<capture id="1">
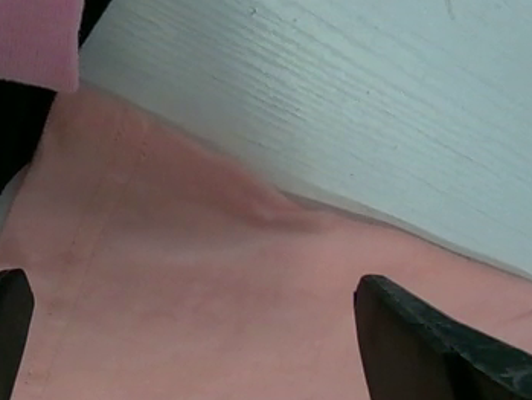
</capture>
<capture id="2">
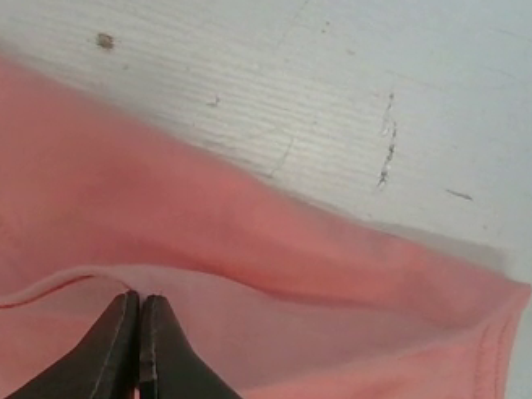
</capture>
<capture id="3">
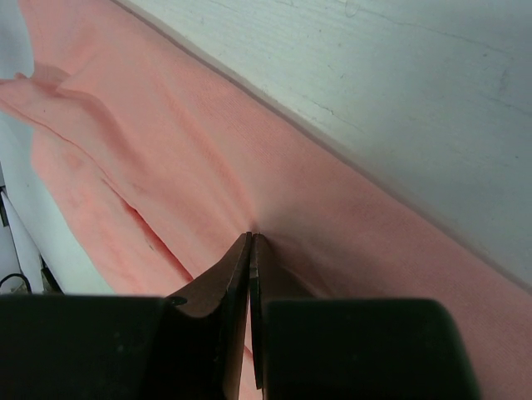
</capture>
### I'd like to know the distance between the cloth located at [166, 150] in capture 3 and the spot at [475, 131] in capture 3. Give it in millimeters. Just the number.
143

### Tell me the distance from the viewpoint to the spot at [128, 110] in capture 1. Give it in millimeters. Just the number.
155

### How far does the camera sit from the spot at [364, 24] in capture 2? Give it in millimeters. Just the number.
238

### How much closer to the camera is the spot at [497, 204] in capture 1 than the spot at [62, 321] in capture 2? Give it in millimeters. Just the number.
33

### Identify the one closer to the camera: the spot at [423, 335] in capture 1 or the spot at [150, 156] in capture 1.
spot at [423, 335] in capture 1

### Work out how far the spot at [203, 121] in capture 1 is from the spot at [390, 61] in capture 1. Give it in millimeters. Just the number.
55

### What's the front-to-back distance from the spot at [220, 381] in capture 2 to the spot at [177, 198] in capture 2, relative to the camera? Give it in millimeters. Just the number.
138

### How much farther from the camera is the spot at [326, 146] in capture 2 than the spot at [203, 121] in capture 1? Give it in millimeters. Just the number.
79

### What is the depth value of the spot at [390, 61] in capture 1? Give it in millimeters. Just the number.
171

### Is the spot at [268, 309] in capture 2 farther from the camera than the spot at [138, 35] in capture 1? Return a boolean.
true

